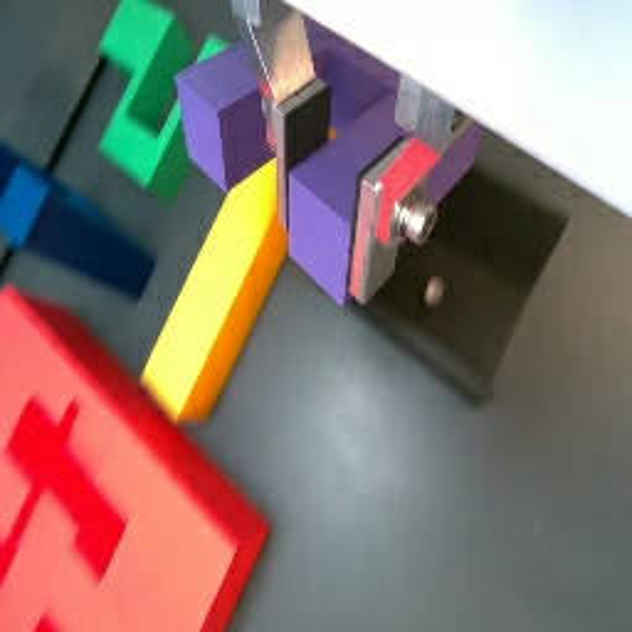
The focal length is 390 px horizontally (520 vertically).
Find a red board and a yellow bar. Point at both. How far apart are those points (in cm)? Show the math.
Red board: at (109, 519), depth ~ 27.1 cm
Yellow bar: at (235, 267), depth ~ 25.1 cm
Gap in the image plane ~ 16.1 cm
Depth gap = 27.1 - 25.1 = 2.0 cm
Distance = sqrt(gap in the image plane**2 + depth gap**2) = sqrt(16.1**2 + 2.0**2) = 16.2 cm
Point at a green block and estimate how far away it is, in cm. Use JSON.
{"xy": [146, 40], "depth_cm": 31.5}
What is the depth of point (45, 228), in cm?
22.8
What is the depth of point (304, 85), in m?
0.140
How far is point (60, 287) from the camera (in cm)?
34.0
